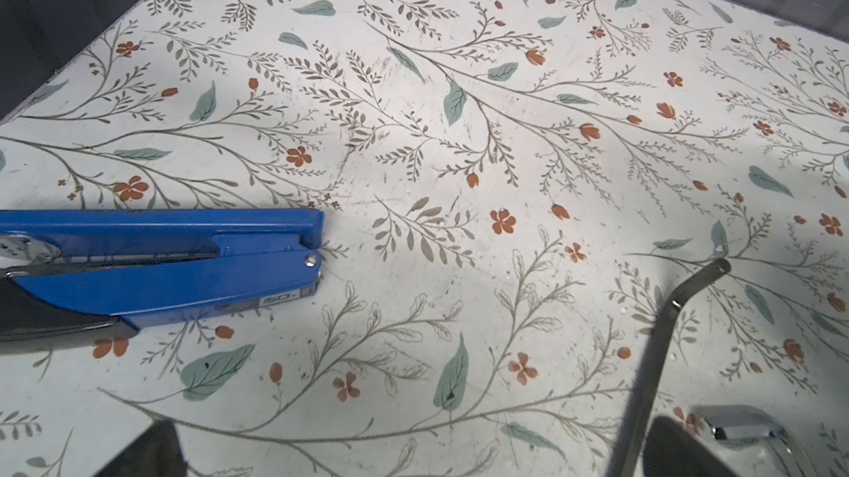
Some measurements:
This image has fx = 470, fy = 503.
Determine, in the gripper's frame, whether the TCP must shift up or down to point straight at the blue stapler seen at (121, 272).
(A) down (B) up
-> A
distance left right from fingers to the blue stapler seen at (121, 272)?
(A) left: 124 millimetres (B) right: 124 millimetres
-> A
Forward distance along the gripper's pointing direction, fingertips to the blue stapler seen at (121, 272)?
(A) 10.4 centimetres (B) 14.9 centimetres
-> A
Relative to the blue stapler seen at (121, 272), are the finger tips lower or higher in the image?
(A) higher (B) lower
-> B
